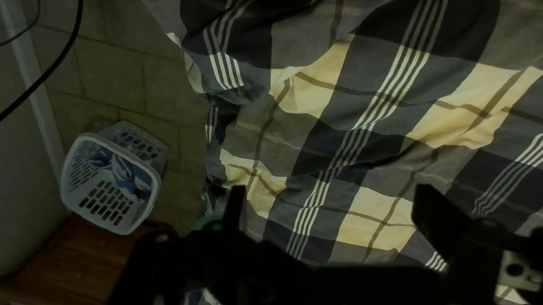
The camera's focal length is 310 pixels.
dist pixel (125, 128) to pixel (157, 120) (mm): 161
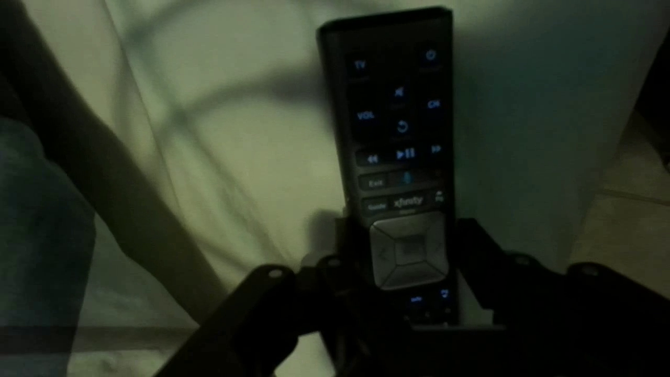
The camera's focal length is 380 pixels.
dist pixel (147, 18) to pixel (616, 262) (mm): 985
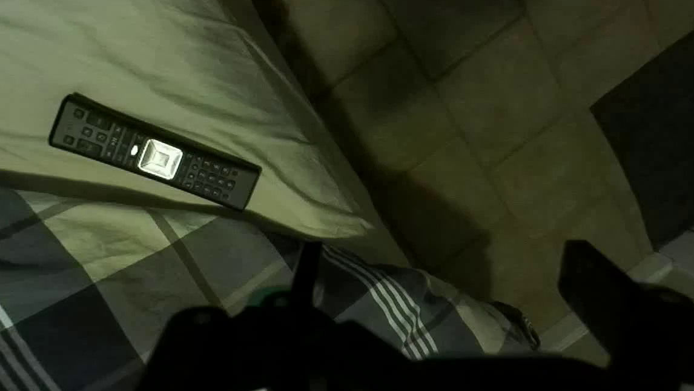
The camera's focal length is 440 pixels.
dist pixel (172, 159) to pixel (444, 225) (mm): 1004
